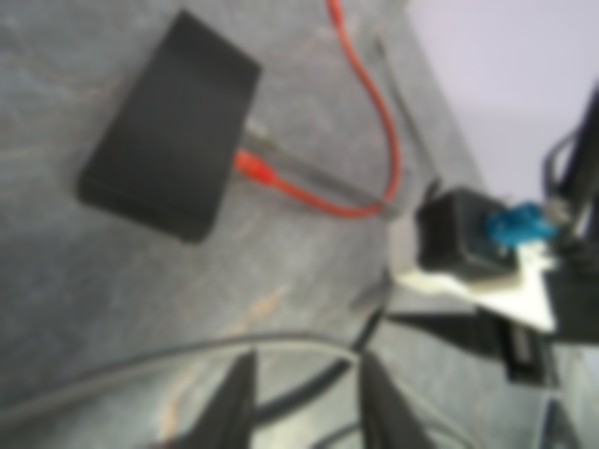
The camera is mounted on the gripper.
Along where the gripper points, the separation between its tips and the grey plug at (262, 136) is 15.3 centimetres.
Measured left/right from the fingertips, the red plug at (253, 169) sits 3.3 centimetres to the left.
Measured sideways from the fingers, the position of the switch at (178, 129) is 7.1 centimetres to the left.
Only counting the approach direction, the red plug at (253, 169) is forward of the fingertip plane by 12.9 centimetres.
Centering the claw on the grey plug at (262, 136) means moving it 2.8 centimetres to the left and 4.2 centimetres up.
